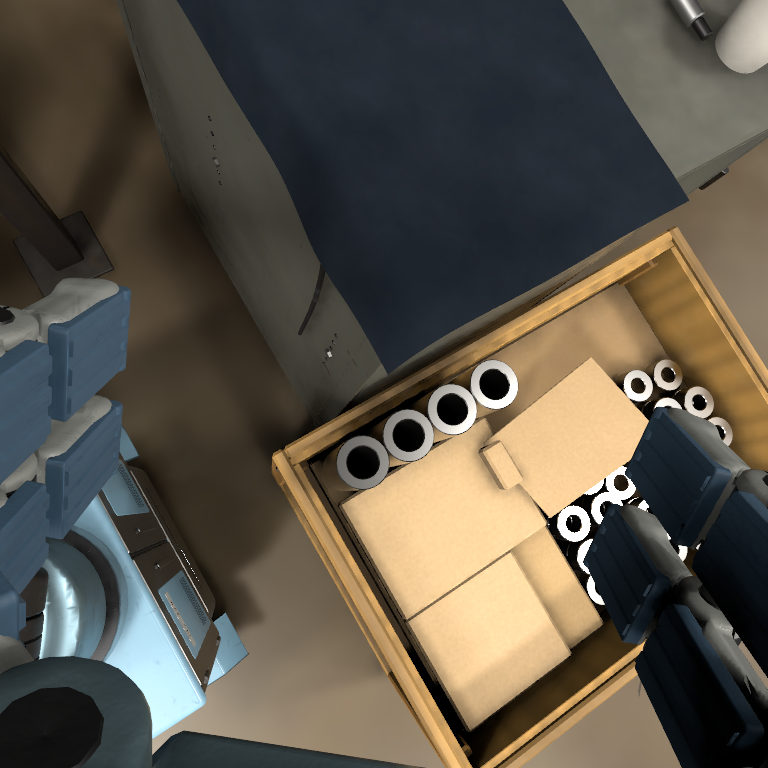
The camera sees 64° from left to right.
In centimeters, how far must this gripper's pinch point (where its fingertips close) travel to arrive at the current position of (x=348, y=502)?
75.8

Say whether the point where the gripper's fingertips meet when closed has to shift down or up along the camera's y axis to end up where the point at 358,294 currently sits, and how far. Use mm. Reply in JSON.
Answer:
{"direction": "up", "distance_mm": 80}

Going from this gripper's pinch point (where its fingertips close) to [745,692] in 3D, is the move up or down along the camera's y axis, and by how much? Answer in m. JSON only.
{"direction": "down", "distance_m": 0.042}

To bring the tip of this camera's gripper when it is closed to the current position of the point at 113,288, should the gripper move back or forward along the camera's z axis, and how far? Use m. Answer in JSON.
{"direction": "back", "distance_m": 0.021}

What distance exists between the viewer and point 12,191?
1.05 meters

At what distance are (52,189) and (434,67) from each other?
4.048 ft

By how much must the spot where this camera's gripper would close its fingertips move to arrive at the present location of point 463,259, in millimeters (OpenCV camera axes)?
(60, -106, 313)

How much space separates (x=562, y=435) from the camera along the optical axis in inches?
35.34

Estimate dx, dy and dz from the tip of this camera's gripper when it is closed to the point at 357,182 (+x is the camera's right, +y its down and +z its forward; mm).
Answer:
(-18, -159, 300)

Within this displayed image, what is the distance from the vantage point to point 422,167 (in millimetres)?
468

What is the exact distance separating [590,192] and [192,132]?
63.9 centimetres

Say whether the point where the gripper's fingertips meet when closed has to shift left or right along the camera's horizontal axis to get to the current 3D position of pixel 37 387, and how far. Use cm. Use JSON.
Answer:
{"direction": "left", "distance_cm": 5.6}

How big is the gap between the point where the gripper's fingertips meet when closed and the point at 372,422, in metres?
0.85

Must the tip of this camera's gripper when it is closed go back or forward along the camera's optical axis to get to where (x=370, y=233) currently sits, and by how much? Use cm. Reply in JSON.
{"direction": "forward", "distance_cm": 29.8}

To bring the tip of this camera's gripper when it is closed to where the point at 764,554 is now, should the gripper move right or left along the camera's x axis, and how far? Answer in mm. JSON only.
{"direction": "right", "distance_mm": 64}

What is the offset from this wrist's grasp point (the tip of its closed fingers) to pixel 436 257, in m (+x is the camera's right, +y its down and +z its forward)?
(0.040, -0.106, 0.308)

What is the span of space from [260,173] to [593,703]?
787 mm

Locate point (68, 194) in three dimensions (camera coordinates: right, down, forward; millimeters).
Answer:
(-721, -433, 1415)

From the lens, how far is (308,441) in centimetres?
81.8

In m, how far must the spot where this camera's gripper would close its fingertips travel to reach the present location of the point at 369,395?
0.84
